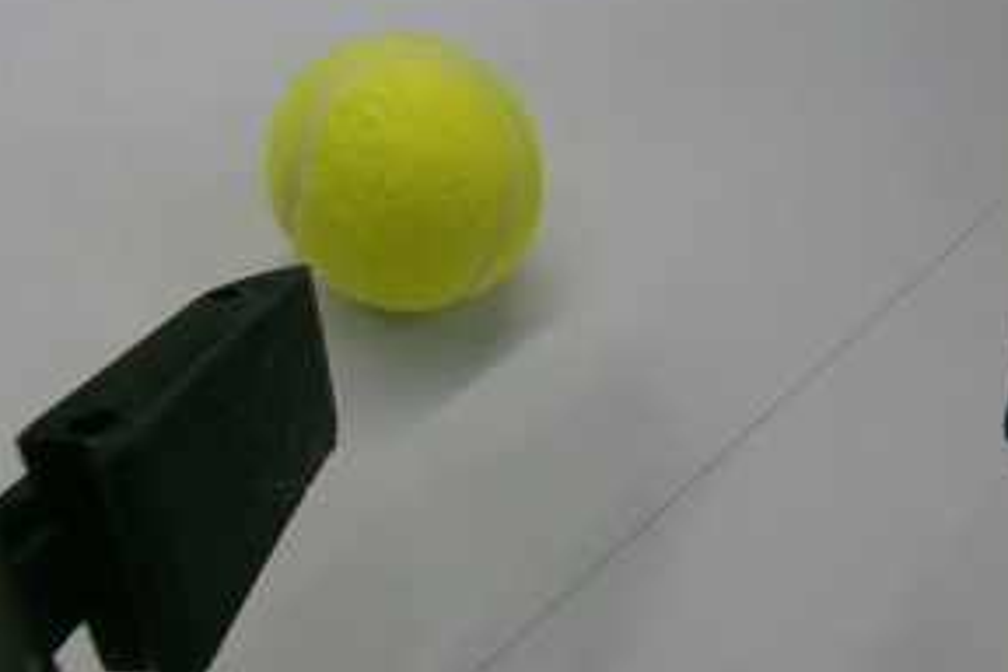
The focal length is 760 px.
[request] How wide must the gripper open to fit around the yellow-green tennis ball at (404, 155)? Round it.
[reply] 6 cm
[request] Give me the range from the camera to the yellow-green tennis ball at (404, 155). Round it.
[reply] That's 16 cm.
